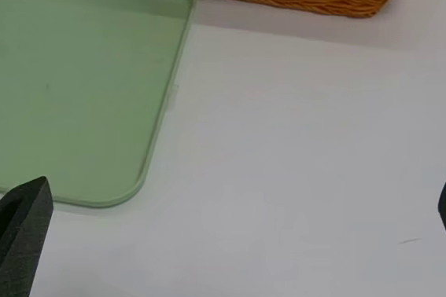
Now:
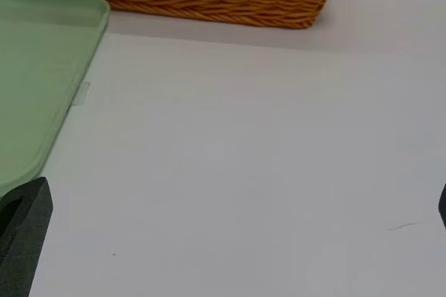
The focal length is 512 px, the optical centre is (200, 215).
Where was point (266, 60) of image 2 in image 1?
[328, 59]
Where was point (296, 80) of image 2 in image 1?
[350, 84]
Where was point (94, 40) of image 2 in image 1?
[182, 38]
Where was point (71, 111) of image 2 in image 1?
[164, 117]
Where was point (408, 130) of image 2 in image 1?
[437, 143]
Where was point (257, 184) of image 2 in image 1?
[302, 195]
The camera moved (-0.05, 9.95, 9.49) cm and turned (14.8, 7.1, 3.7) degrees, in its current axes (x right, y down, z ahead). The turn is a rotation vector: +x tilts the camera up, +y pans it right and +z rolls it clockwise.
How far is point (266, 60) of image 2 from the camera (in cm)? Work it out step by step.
In image 1: (328, 59)
Lens distortion: small
With the camera's turn undone = (328, 59) rotated by (-14.8, -7.1, -3.7) degrees = (252, 192)
Parallax in y = 192 - 60 = 132 px
Pixels from centre = 192 - 215 = -23 px
Depth = (focal length * move down - pixels from centre * move ahead) / parallax = (512 * 9.95 - (-23) * 9.49) / 132 = (5094.4 - (-218.27)) / 132 = 5312.67 / 132 = 40.2 cm
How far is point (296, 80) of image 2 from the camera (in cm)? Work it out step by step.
In image 1: (350, 84)
Lens distortion: small
With the camera's turn undone = (350, 84) rotated by (-14.8, -7.1, -3.7) degrees = (275, 214)
Parallax in y = 214 - 80 = 134 px
Pixels from centre = 214 - 215 = -1 px
Depth = (focal length * move down - pixels from centre * move ahead) / parallax = (512 * 9.95 - (-1) * 9.49) / 134 = (5094.4 - (-9.49)) / 134 = 5103.89 / 134 = 38.1 cm
